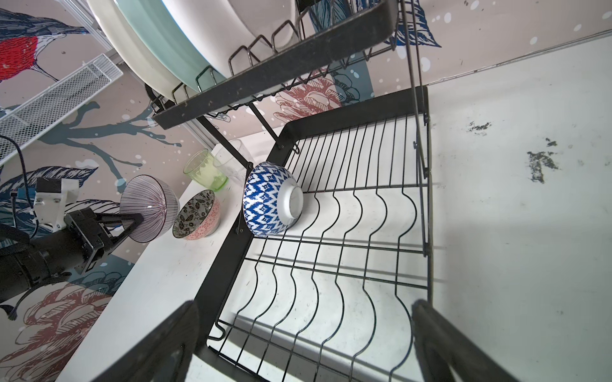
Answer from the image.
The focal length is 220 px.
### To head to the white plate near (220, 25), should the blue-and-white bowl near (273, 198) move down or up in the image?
up

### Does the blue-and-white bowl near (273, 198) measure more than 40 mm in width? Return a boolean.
true

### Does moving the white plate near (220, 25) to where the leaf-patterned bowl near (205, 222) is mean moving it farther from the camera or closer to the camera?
farther

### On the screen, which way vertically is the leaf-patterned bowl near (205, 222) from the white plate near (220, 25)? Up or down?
down

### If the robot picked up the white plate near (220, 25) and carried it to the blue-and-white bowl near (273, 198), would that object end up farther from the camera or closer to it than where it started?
farther

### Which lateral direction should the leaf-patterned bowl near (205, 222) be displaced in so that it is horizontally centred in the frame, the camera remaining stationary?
right

